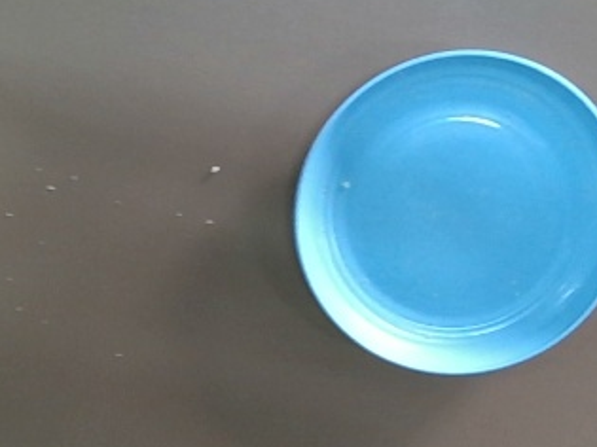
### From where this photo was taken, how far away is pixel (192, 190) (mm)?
About 458 mm

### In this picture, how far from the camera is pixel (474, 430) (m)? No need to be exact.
About 0.49 m

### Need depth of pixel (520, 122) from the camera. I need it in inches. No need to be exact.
About 17 in

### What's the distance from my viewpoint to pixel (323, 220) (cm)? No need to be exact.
About 45 cm

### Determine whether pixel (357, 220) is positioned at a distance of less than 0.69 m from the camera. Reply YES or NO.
YES

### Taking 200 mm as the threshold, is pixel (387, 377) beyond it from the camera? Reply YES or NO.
YES

